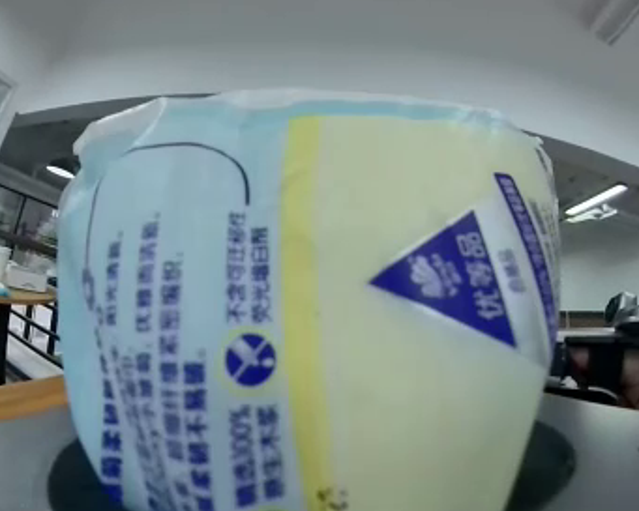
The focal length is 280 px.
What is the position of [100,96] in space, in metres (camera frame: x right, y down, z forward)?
(-1.682, -1.199, 1.643)

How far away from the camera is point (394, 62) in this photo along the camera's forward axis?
56.30 inches

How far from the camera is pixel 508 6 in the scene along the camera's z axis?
4.872 ft

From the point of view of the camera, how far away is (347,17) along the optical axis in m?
1.53

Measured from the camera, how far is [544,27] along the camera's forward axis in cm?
143.8

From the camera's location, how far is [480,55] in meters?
1.41

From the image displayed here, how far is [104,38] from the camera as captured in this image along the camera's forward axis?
5.944 feet

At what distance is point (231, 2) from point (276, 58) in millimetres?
865

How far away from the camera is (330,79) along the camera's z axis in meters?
1.44

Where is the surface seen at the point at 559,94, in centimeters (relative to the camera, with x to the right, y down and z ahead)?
(153.2, -100.3, 131.1)

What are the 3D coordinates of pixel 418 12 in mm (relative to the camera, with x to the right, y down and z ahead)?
(694, -1679, 1505)

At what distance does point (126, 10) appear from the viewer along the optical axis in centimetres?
181.9

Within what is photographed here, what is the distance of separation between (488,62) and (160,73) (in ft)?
7.23

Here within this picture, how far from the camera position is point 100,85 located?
1.68m

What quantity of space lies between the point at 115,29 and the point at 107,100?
3.322 ft

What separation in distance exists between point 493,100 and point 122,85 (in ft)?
8.26
